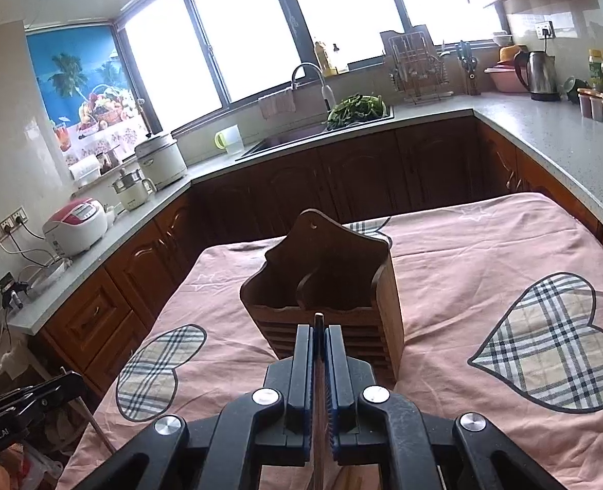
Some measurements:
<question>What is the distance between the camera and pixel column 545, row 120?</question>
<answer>around 72 cm</answer>
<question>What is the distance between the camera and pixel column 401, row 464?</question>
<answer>around 5 cm</answer>
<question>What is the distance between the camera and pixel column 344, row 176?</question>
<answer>around 139 cm</answer>
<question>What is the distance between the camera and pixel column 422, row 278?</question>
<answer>around 44 cm</answer>
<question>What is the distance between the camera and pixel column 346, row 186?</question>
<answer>around 141 cm</answer>
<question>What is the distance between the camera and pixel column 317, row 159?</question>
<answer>around 137 cm</answer>
